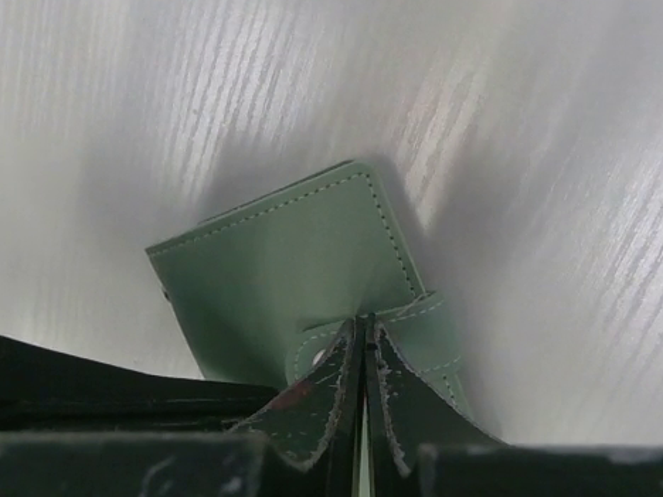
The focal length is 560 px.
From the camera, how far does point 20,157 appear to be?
19.4 cm

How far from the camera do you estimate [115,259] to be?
192 millimetres

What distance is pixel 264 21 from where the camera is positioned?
15.4 cm

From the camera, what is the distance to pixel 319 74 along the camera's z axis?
0.500 ft

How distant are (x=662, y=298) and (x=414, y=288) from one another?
6.4 centimetres

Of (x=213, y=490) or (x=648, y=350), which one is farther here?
(x=648, y=350)

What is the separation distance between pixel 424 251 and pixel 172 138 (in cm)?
8.4

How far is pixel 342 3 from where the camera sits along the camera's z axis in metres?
0.146

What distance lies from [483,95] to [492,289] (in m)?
0.052

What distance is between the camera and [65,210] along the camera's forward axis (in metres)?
0.194

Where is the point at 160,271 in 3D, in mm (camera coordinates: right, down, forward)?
(-50, 7, 170)

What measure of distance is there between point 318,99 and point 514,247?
67 millimetres

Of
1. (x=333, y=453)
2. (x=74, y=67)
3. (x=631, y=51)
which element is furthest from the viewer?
(x=74, y=67)

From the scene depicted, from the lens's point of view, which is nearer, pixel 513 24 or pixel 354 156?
pixel 513 24

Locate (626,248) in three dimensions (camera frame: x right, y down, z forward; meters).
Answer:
(0.076, 0.000, 0.136)

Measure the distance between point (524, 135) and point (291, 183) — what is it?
6.6cm

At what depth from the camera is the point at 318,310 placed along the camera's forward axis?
15.5 centimetres

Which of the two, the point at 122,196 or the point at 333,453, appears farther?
the point at 122,196

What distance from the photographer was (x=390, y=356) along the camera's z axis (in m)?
0.113

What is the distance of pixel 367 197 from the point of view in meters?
0.149

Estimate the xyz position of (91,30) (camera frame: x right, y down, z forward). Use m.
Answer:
(-0.072, -0.066, 0.173)

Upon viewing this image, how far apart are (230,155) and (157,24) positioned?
0.139ft

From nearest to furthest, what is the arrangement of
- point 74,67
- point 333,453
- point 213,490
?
point 213,490, point 333,453, point 74,67
